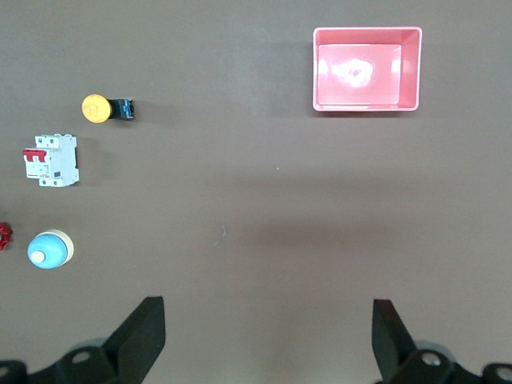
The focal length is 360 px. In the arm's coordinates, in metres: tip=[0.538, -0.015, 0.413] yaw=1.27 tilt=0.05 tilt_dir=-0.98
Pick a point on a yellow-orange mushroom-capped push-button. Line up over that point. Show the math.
Yellow-orange mushroom-capped push-button: at (98, 109)
Where the gripper would land: (294, 175)
Offset right in the picture: about -0.267 m
Offset up in the picture: about 0.108 m
Picture right, in the arm's axes = (cos(yaw), sin(yaw)) = (cos(1.27), sin(1.27)) = (0.296, 0.955)
Picture up, in the arm's axes = (-sin(yaw), cos(yaw)) = (-0.955, 0.296)
Move = offset right * picture right + offset up * picture up = -0.267 * (0.296, 0.955) + 0.108 * (-0.955, 0.296) = (-0.182, -0.223) m
Target = tip + move = (0.538, -0.015) + (-0.182, -0.223) = (0.356, -0.238) m
Length of the move = sqrt((-0.182)^2 + (-0.223)^2) = 0.288 m
Lined up before moving (within 0.02 m)? 0.288 >= 0.02, so no
